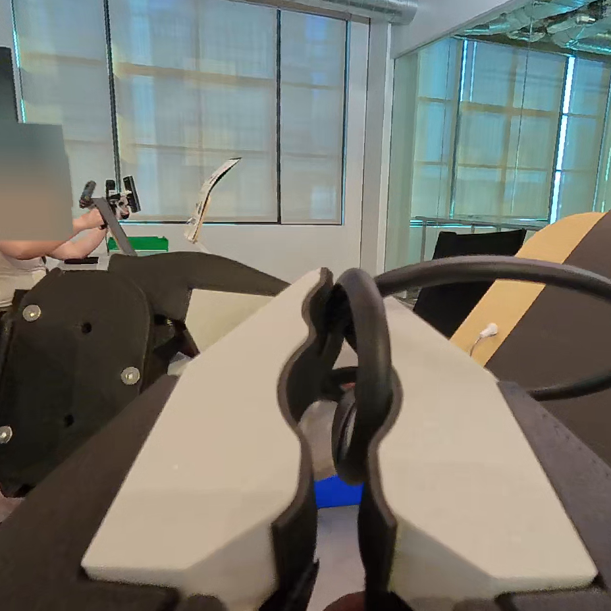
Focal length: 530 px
Prompt: What is the true 3D distance from the point at (169, 596) to the point at (53, 544)? Report lengths in inches.
Response: 0.7

Prompt: How far does the point at (128, 16) lie from the point of view of this shot? Report lengths in inches.
Response: 191.7

Prompt: How far is the point at (560, 4) away from the point at (27, 411)? Report lengths in inches.
Response: 212.7

Prompt: Please compare the point at (53, 544) and the point at (560, 4) and say which is nearer to the camera.
Response: point at (53, 544)

